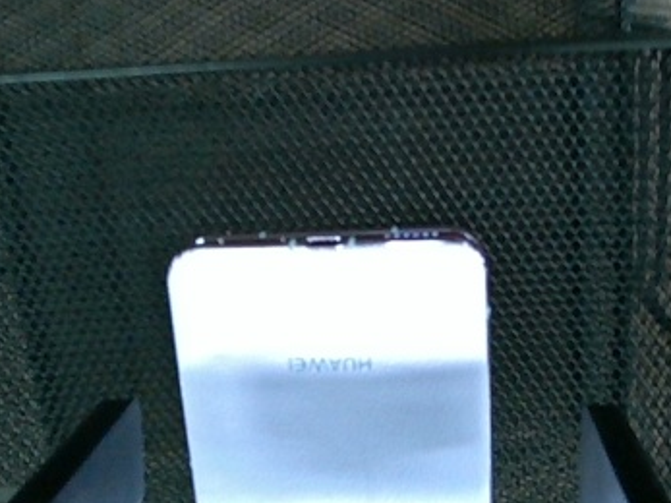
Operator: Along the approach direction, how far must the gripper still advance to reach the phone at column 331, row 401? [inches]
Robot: 0.6
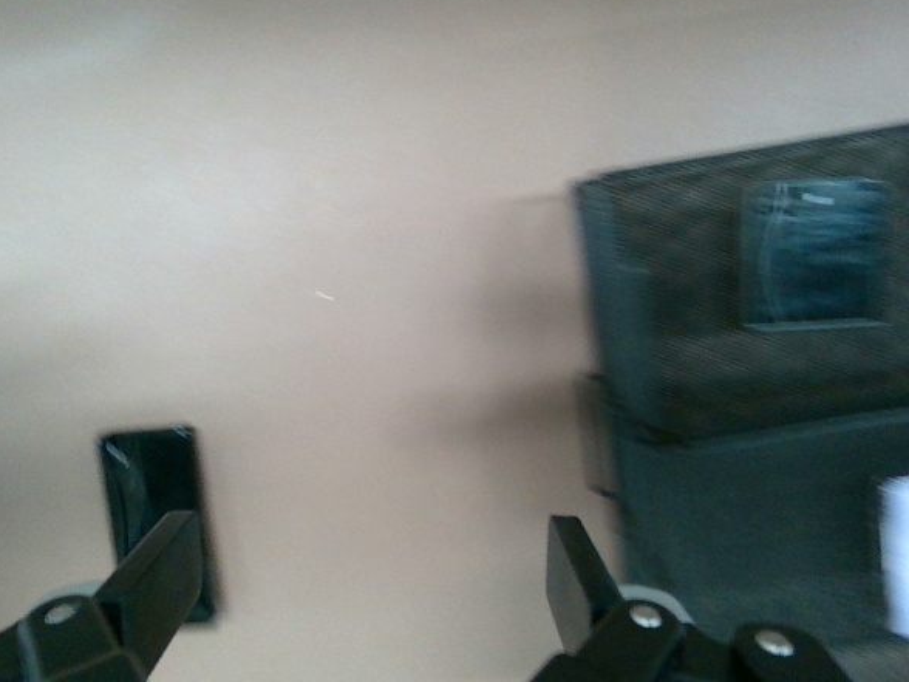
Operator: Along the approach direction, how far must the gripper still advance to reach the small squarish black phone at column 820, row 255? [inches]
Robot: 7.5
